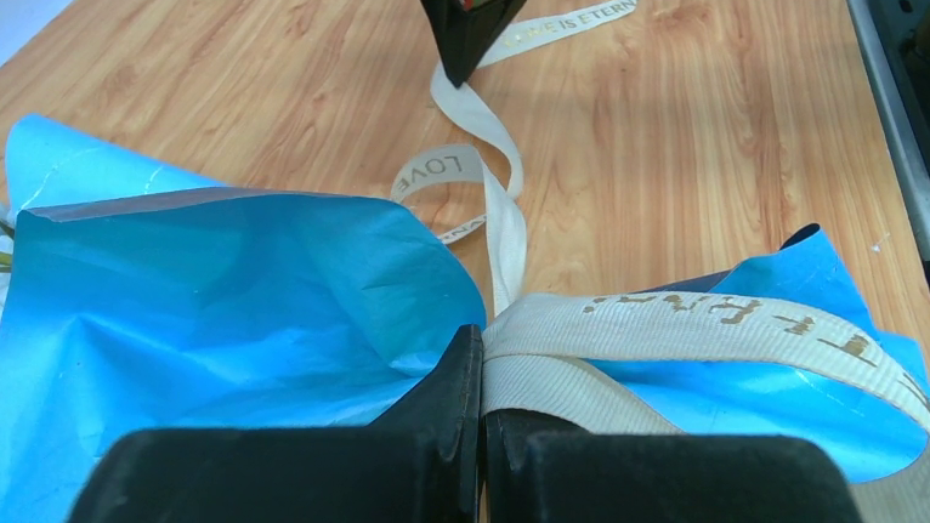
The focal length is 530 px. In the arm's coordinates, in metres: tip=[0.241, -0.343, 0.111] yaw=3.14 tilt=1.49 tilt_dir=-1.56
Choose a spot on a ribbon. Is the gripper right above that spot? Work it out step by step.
Ribbon: at (692, 328)
Spot straight below the gripper: (524, 450)
Offset right in the picture ≈ 0.047 m
Offset up in the picture ≈ -0.019 m, ignoring height (the point only appears above the landing spot because of the viewpoint)
Picture right, in the arm's axes = (cos(yaw), sin(yaw)) = (cos(3.14), sin(3.14)) = (-1.000, 0.002)
Picture up, in the arm's axes = (-sin(yaw), cos(yaw)) = (-0.002, -1.000)
Move = offset right × picture right + offset up × picture up = 0.047 × (-1.000, 0.002) + (-0.019) × (-0.002, -1.000) = (-0.047, 0.019) m
New position = tip + move = (0.241, -0.343) + (-0.047, 0.019) = (0.194, -0.324) m
Length of the move = √((-0.047)² + 0.019²) = 0.051 m
Lined up (within 0.02 m)? 0.051 ≥ 0.02, so no
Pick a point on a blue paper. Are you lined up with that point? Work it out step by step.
Blue paper: at (207, 299)
Spot straight below the gripper: (524, 450)
Offset right in the picture ≈ -0.112 m
Offset up in the picture ≈ 0.036 m
Picture right, in the arm's axes = (cos(yaw), sin(yaw)) = (cos(3.14), sin(3.14)) = (-1.000, 0.002)
Picture up, in the arm's axes = (-sin(yaw), cos(yaw)) = (-0.002, -1.000)
Move = offset right × picture right + offset up × picture up = -0.112 × (-1.000, 0.002) + 0.036 × (-0.002, -1.000) = (0.112, -0.036) m
New position = tip + move = (0.241, -0.343) + (0.112, -0.036) = (0.353, -0.379) m
Length of the move = √(0.112² + (-0.036)²) = 0.118 m
Lined up (within 0.02 m)? 0.118 ≥ 0.02, so no
